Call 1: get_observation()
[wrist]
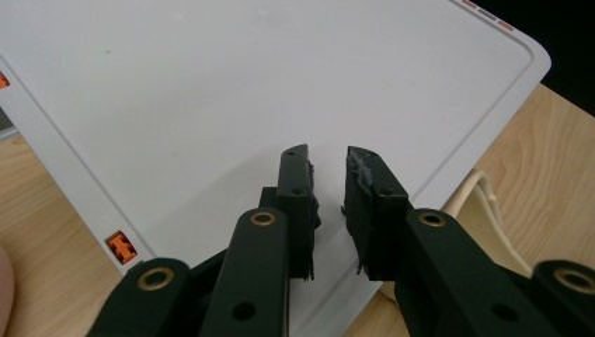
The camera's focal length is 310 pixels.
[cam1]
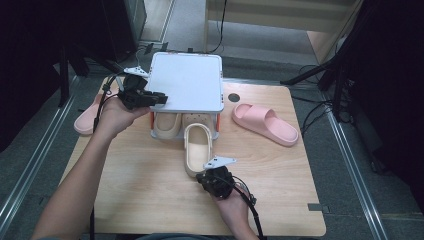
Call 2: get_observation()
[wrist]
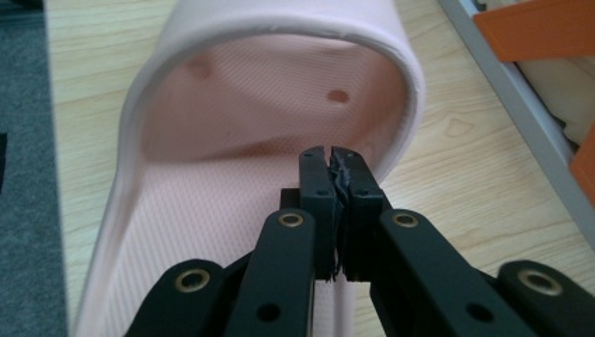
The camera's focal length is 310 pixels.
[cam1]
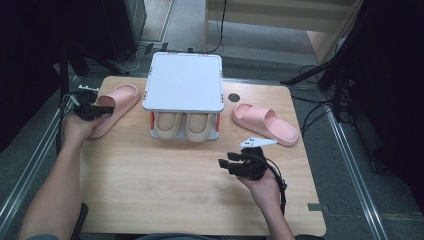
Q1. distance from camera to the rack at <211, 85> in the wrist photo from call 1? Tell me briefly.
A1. Looks like 12.0 centimetres.

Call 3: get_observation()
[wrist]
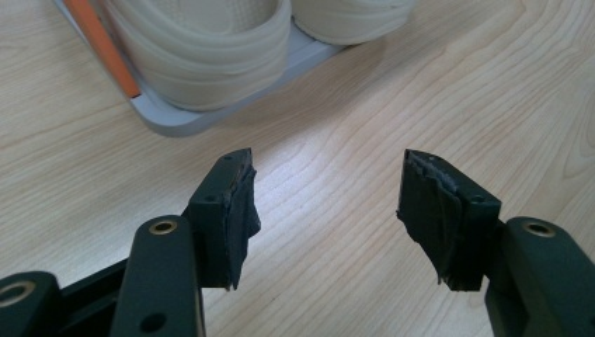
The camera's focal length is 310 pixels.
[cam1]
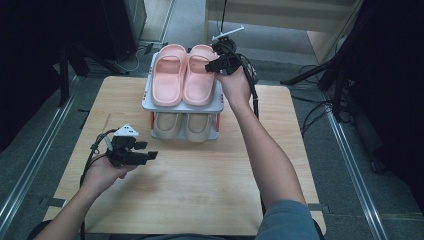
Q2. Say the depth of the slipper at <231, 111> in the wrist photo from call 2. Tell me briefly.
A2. I'd say 14.0 centimetres.

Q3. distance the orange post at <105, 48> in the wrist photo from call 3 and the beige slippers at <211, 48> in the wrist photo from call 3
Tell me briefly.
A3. Estimated: 6.2 centimetres.

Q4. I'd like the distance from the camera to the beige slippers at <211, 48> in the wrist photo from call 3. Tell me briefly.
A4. Maybe 13.5 centimetres.

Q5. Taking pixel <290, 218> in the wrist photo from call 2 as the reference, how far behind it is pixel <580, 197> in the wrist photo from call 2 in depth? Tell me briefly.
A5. Pixel <580, 197> in the wrist photo from call 2 is farther by 8.3 centimetres.

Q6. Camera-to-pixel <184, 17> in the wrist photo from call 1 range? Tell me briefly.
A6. Its depth is about 14.6 centimetres.

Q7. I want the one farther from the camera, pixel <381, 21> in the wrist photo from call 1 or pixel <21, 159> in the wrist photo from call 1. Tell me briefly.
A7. Pixel <21, 159> in the wrist photo from call 1 lies farther out.

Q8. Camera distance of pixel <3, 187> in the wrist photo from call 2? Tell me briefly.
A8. Somewhere near 72.5 centimetres.

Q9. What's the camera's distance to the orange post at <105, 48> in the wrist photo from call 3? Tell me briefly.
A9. 15.3 centimetres, roughly.

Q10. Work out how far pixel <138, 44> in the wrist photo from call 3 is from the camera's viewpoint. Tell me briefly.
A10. 14.5 centimetres.

